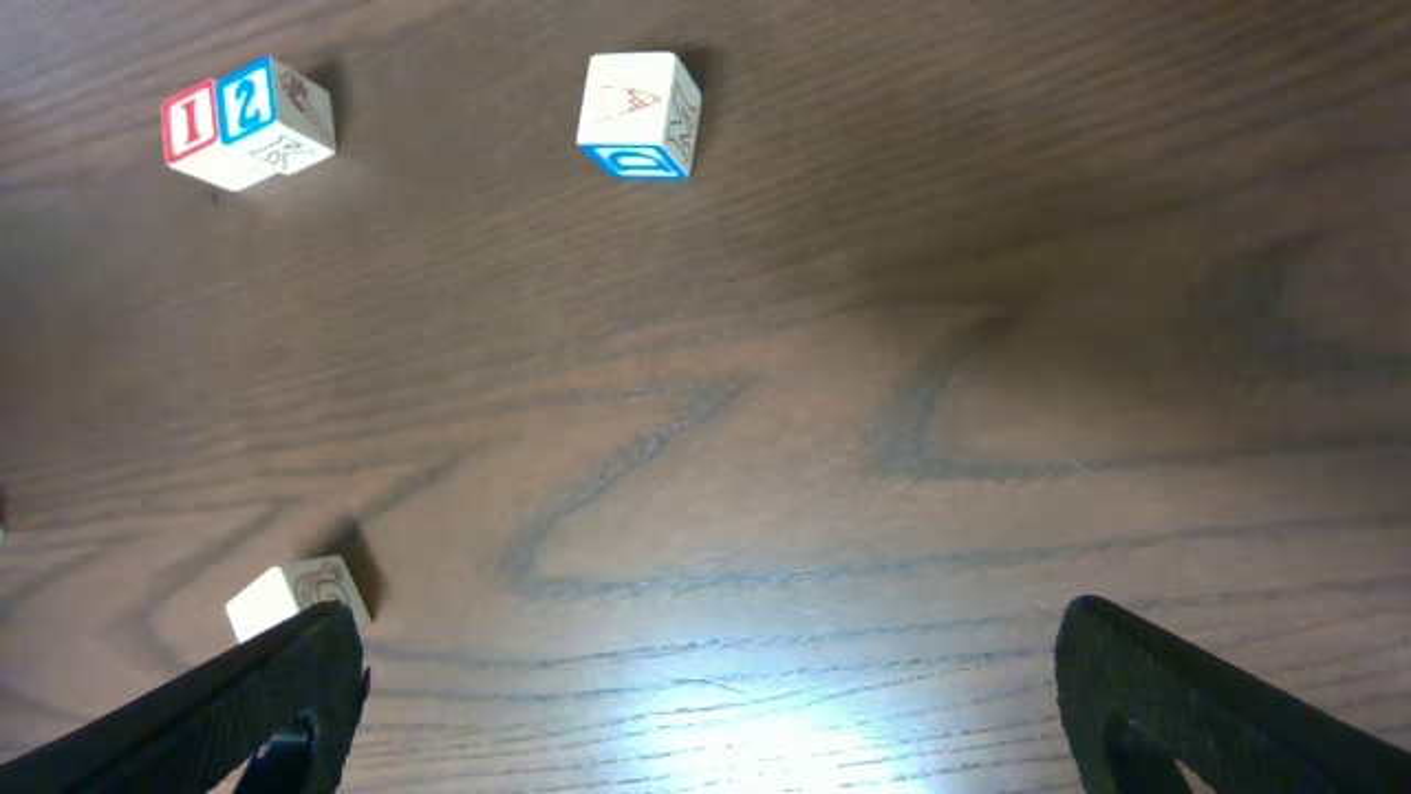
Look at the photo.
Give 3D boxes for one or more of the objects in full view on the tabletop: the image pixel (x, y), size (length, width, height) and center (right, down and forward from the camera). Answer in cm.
white toy block: [640, 111], [3.3, 3.2, 2.8], [-1.9, -8.9, 23.7] cm

